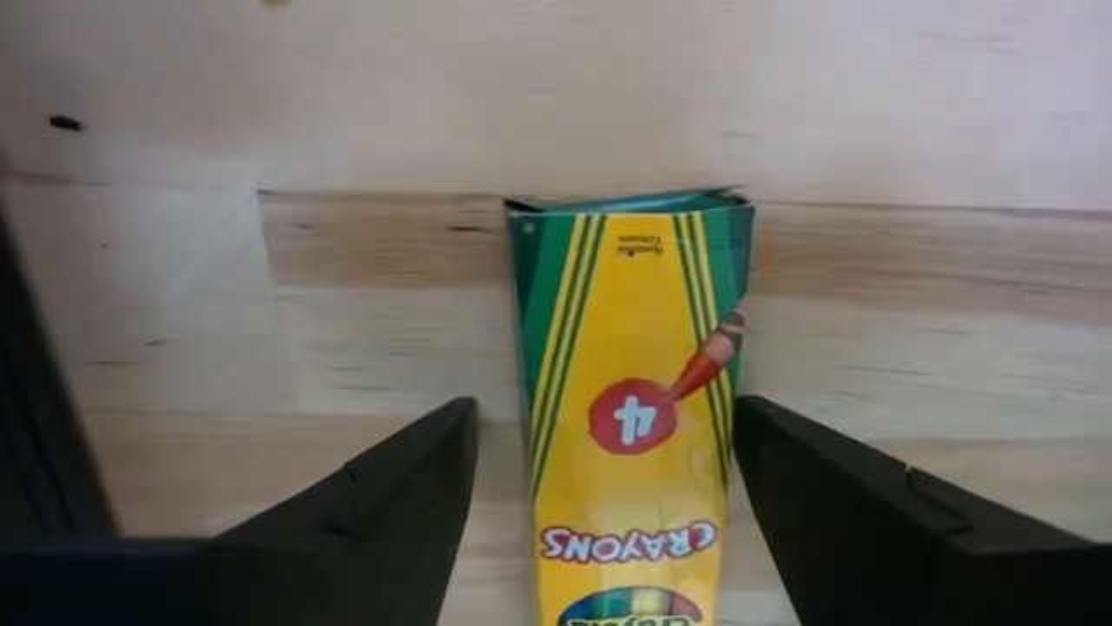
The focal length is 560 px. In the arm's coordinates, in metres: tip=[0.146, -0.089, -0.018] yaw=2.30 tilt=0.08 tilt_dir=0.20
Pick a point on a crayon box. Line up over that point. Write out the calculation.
Crayon box: at (631, 263)
Spot straight below the gripper: (612, 416)
Error right in the image ~ 0.002 m
Error up in the image ~ 0.035 m
Image right, in the arm's axes = (cos(yaw), sin(yaw)) = (cos(2.30), sin(2.30)) = (-0.666, 0.746)
Image up, in the arm's axes = (-sin(yaw), cos(yaw)) = (-0.746, -0.666)
Move = error right * image right + error up * image up = 0.002 * (-0.666, 0.746) + 0.035 * (-0.746, -0.666) = (-0.027, -0.022) m
Goal = tip + move = (0.146, -0.089) + (-0.027, -0.022) = (0.119, -0.111) m
Length of the move = sqrt((-0.027)**2 + (-0.022)**2) = 0.035 m
Lined up already (within 0.02 m)? 0.035 >= 0.02, so no
